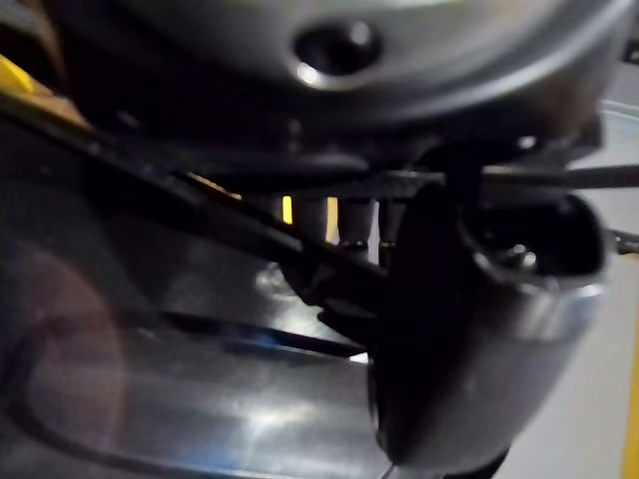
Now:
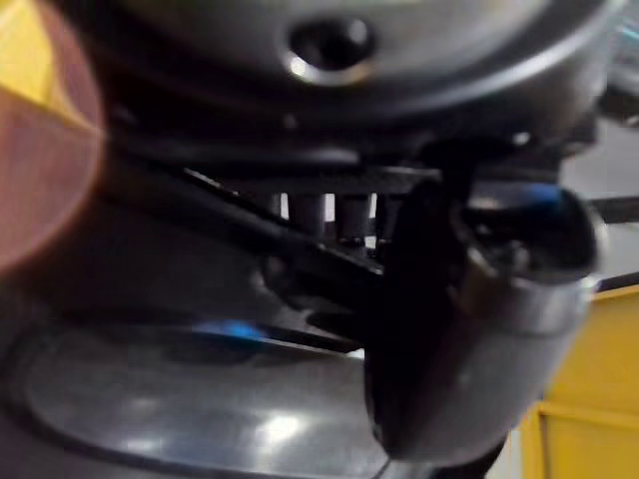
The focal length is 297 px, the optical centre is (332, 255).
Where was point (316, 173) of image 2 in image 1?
on the gripper
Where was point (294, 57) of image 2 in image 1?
moved
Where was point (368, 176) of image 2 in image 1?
on the gripper
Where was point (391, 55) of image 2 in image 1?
moved
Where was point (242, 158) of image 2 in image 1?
on the gripper
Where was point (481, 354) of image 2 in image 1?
on the gripper
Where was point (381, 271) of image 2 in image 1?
on the gripper
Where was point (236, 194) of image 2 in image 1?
on the gripper
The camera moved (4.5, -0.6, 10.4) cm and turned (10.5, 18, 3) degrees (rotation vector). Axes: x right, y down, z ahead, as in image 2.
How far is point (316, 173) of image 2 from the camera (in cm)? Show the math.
Same point in image 1: it moves with the camera, so can't triangulate
Estimated depth ≈ 6.3 cm
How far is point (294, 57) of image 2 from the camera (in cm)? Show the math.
Same point in image 1: it moved, so can't triangulate
Estimated depth ≈ 4.2 cm
